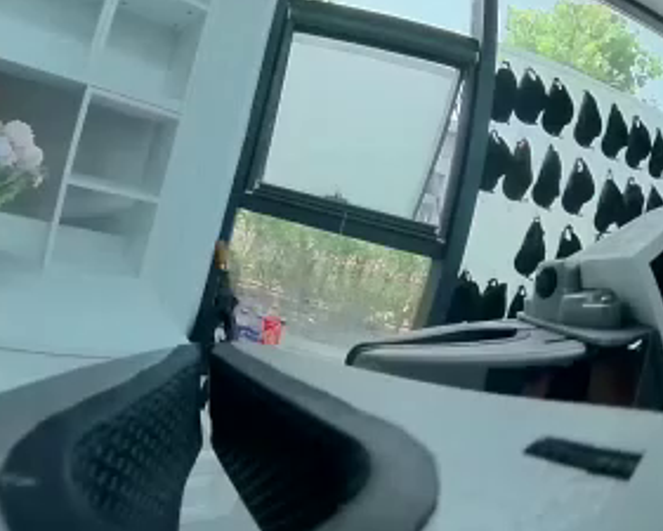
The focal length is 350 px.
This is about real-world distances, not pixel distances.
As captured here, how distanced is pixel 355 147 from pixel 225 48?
2.444 feet

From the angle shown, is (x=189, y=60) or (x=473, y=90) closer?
(x=189, y=60)

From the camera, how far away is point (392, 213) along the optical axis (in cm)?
168.8

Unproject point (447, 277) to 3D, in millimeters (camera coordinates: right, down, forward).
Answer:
(497, 58, 1638)

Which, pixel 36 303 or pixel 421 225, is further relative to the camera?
pixel 421 225

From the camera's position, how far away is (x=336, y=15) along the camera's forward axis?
137.6cm

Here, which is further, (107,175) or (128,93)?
(107,175)

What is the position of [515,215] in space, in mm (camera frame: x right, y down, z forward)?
(881, -199, 1742)

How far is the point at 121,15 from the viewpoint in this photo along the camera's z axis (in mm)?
814

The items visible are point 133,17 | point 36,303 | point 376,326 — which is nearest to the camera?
point 36,303

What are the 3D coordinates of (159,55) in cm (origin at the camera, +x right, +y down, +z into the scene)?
(-54.5, -70.2, 95.4)

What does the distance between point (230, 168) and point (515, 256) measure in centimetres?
139.1

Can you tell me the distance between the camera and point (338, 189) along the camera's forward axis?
5.323 ft

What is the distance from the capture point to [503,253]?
1758 mm

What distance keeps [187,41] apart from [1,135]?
71.8 cm

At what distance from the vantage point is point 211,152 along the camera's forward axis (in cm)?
114.6

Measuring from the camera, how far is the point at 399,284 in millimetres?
1746

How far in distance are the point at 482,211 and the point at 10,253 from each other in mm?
1850

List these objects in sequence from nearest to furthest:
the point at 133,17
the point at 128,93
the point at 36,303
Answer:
the point at 36,303 → the point at 128,93 → the point at 133,17

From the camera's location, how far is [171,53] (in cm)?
98.0

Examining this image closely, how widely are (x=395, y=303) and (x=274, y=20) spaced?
1.395 meters

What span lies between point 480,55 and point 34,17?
1813 mm

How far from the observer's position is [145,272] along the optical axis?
0.940 meters
